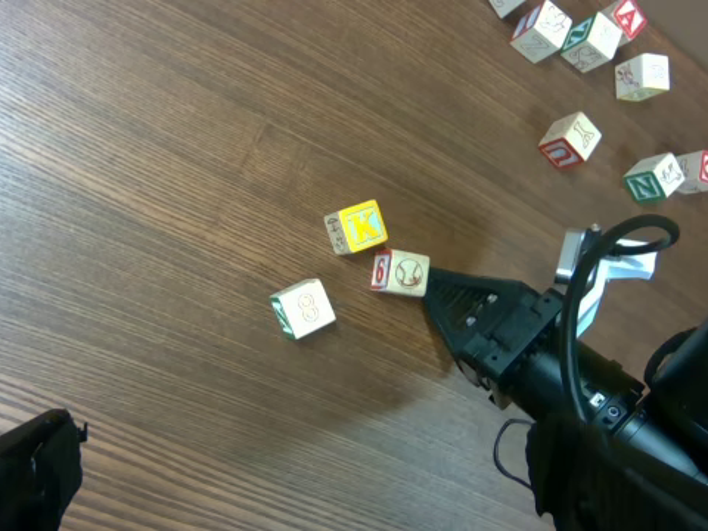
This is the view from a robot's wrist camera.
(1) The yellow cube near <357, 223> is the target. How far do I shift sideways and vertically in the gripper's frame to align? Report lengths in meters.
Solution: 0.030 m right, then 0.043 m down.
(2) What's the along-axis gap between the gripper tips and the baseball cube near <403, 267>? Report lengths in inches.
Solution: 8.9 in.
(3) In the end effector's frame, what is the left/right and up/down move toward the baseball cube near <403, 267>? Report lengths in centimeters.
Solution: 6.2 cm right, then 7.4 cm down.
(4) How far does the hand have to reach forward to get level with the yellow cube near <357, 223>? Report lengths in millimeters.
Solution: 230 mm.
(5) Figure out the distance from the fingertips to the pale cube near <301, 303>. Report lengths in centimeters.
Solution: 21.1 cm.
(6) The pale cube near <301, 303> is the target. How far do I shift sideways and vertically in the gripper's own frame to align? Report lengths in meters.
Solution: 0.007 m left, then 0.083 m down.
